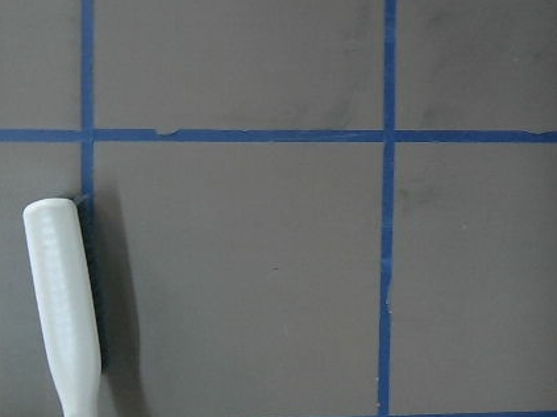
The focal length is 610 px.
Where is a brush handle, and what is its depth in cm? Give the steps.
Location: (52, 224)
Opposite edges: (45, 344), (97, 336)
Size in the image = √((97 - 45)² + (344 - 336)²) = 53 px
True size ≈ 3.7 cm
Depth = focal length · true size / size in the image = 610 · 3.7 / 53 = 42.6 cm
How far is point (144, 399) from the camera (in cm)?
49.8
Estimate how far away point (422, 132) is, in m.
0.502
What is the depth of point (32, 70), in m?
0.478
